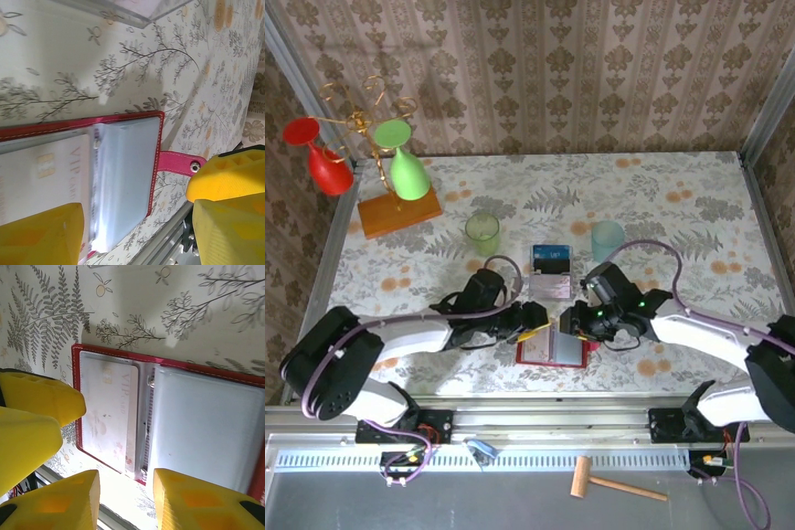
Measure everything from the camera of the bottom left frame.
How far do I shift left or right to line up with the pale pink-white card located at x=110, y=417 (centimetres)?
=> Looks like 1.2 cm to the left.
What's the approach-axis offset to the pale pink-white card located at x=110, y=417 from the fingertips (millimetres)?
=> 79 mm forward.
